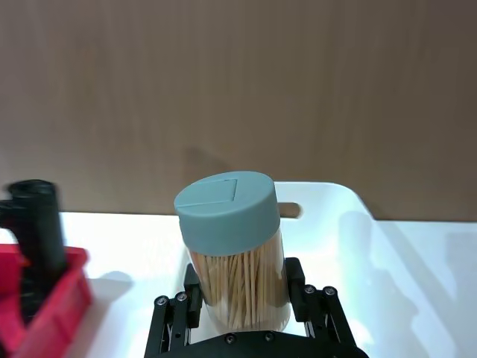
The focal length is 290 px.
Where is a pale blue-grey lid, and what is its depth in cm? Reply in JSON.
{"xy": [227, 212], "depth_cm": 11.1}
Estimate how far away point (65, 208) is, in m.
0.52
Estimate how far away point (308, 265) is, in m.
0.40
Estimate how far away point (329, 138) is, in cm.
42.6
